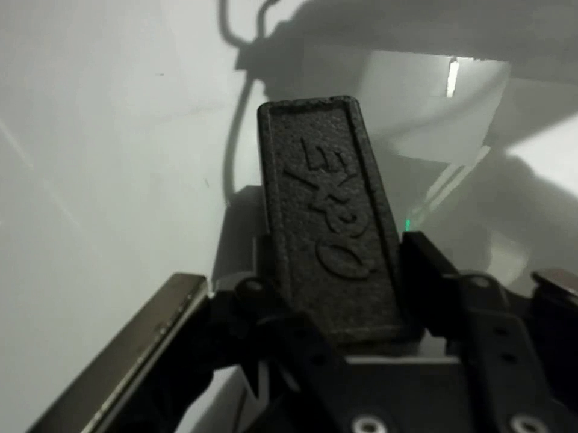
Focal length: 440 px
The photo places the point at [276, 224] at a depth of 15.7 centimetres.
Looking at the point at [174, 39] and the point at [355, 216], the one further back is the point at [174, 39].
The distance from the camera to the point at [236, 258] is 22.3 centimetres.
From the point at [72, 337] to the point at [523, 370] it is 20.3 centimetres.
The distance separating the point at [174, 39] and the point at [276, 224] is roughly 20.9 centimetres.
